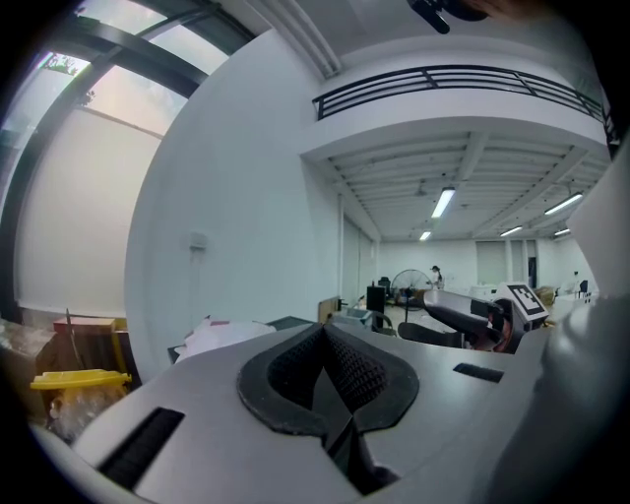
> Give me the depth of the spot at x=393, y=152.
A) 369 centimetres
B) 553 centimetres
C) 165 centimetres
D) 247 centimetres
C
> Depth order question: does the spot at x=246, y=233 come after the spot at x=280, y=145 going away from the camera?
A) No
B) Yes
A
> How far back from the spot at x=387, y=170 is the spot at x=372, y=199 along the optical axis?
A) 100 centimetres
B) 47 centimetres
A
